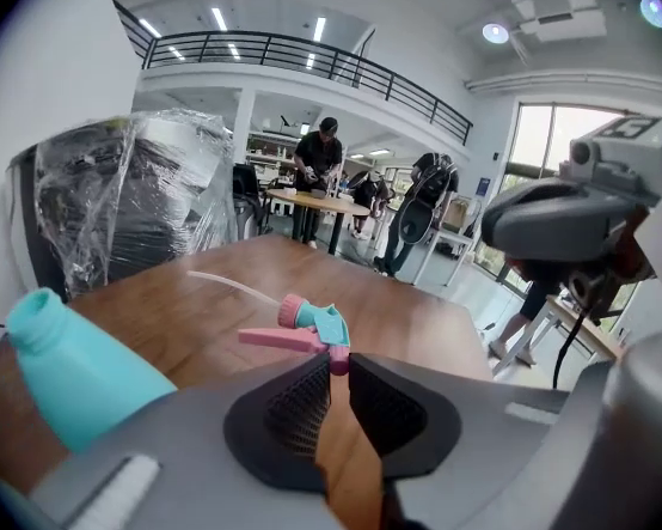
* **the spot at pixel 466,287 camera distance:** 248 cm
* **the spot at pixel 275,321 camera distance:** 24 cm
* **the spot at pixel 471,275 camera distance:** 311 cm
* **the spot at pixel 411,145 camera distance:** 339 cm
